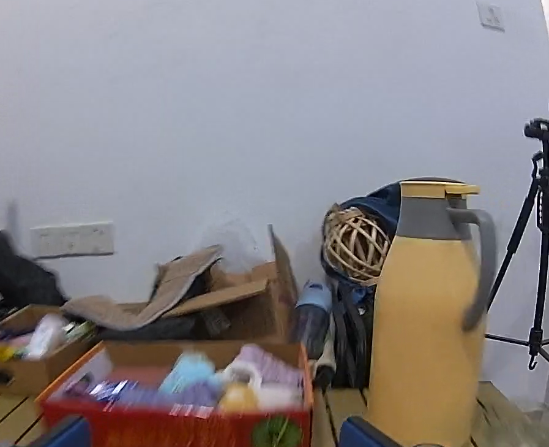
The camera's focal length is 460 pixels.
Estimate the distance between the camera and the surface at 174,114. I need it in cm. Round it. 122
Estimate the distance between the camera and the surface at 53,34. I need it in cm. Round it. 119
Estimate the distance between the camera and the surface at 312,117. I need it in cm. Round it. 123
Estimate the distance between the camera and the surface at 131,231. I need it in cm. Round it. 123
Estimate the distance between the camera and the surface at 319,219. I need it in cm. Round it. 124
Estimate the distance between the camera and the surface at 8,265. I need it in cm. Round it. 99
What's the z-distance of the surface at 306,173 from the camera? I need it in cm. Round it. 124
